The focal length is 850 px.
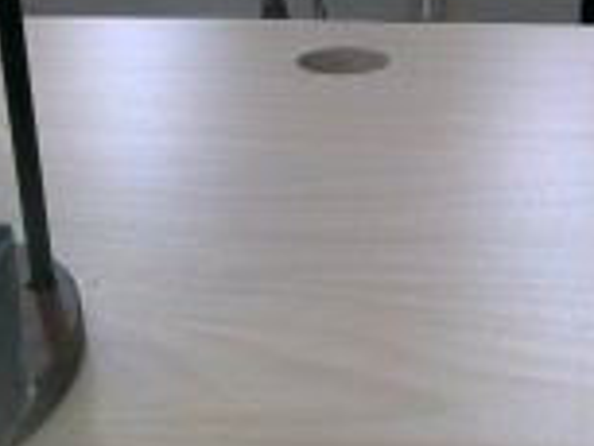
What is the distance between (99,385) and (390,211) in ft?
0.41

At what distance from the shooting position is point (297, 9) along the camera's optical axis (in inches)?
61.62

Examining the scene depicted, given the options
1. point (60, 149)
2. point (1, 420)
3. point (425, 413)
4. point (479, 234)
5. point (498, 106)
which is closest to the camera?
point (1, 420)

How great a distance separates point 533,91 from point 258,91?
0.432ft

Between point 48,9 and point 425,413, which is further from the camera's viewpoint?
point 48,9

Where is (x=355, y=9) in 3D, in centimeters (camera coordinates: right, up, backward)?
(10.7, 39.5, -155.9)

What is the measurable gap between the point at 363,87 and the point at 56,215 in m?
0.18

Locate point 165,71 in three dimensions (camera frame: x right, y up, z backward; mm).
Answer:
(-69, 80, -441)

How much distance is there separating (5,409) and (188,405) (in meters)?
0.11

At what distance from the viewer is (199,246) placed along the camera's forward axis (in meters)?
0.28

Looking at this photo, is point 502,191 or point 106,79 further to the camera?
point 106,79

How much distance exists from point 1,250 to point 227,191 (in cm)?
21.8

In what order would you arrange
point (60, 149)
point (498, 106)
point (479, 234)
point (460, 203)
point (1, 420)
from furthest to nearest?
1. point (498, 106)
2. point (60, 149)
3. point (460, 203)
4. point (479, 234)
5. point (1, 420)

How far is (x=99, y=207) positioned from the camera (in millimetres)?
302

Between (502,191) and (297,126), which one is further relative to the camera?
(297,126)

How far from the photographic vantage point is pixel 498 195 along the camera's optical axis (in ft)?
1.00

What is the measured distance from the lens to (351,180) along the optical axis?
0.32 meters

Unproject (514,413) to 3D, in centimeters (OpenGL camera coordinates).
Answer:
(5.2, -4.5, -20.2)

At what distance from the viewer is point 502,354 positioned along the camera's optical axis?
0.22 metres

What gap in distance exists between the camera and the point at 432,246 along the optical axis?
0.27 metres

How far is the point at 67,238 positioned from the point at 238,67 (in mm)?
192

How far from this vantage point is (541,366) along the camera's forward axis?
21.7 centimetres

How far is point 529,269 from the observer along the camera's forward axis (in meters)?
0.26
